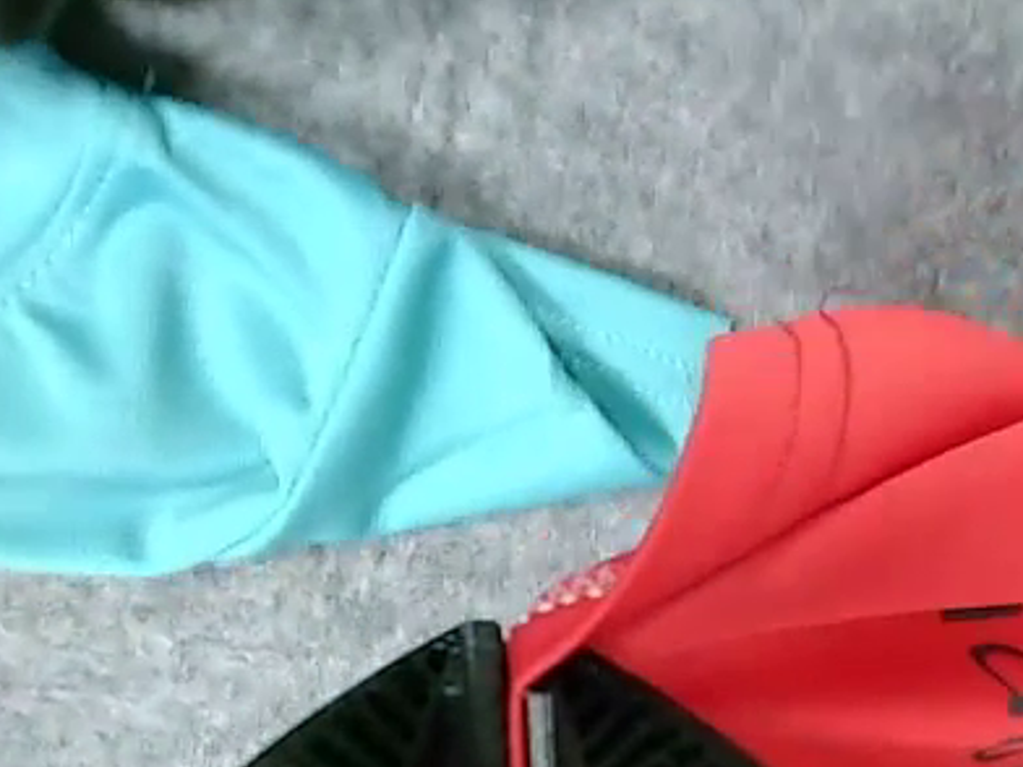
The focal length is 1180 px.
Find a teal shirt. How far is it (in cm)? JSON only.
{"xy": [147, 340], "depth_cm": 19.4}
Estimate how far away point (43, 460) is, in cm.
19.5
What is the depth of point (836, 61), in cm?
19.5
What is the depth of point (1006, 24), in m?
0.193
